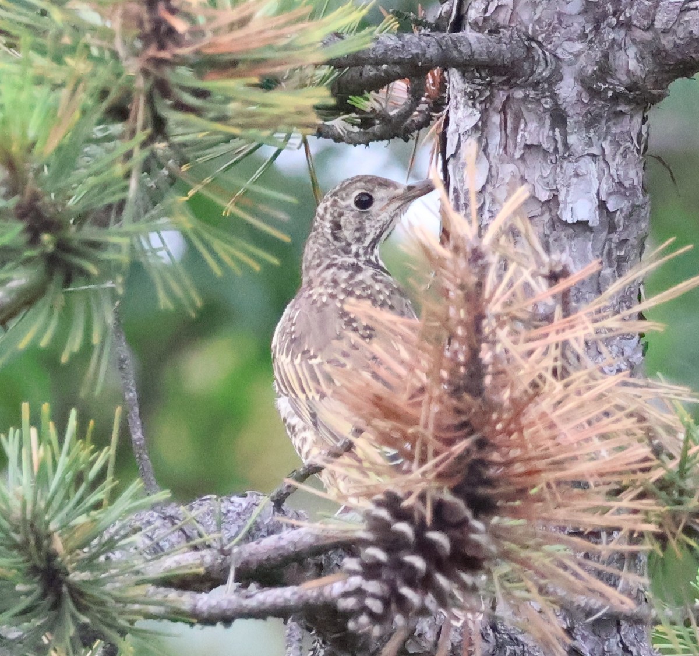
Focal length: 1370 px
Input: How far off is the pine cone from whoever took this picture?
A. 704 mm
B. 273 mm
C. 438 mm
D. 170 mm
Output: C.
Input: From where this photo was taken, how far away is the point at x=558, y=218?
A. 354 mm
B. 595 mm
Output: B.
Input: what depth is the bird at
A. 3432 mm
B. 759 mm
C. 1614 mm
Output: B.
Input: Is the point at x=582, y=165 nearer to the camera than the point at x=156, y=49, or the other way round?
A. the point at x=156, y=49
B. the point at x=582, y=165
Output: A.
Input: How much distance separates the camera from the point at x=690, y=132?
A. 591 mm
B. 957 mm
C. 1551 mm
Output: B.
